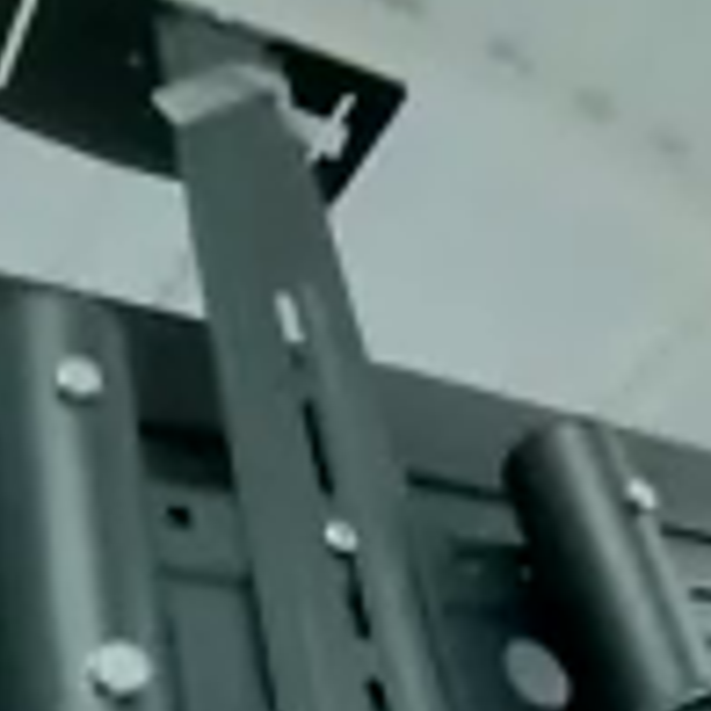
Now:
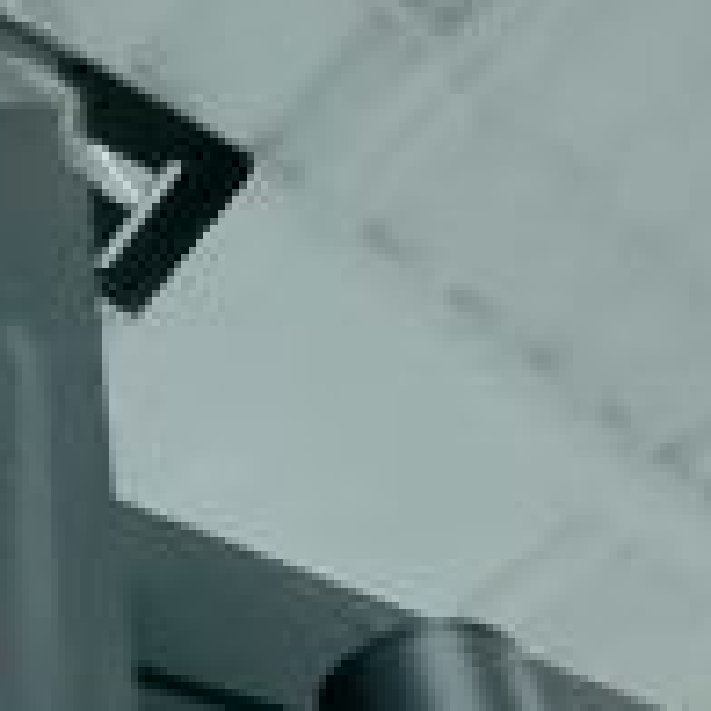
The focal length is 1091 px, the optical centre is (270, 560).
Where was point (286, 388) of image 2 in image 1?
[429, 201]
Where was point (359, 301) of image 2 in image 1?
[489, 111]
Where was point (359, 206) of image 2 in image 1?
[480, 24]
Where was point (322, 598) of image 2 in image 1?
[493, 404]
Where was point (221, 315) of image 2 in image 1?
hidden
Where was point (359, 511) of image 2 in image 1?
[509, 309]
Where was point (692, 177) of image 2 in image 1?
out of view
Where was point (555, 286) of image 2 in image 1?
[674, 78]
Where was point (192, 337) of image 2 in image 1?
hidden
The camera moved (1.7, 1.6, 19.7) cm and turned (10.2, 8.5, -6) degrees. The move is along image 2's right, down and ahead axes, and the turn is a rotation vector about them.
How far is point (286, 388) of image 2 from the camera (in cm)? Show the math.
Same point in image 1: (429, 201)
Lens distortion: too large to triangulate
Depth ≈ 203.1 cm
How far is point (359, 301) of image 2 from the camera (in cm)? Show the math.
Same point in image 1: (489, 111)
Lens distortion: too large to triangulate
Depth ≈ 173.5 cm
